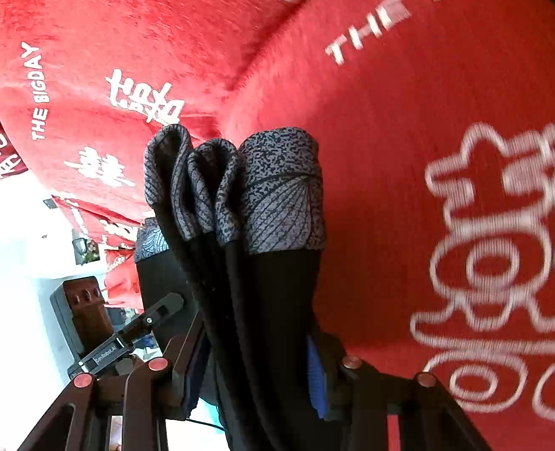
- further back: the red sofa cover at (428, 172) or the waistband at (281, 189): the red sofa cover
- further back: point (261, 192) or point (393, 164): point (393, 164)
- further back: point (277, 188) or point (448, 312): point (448, 312)
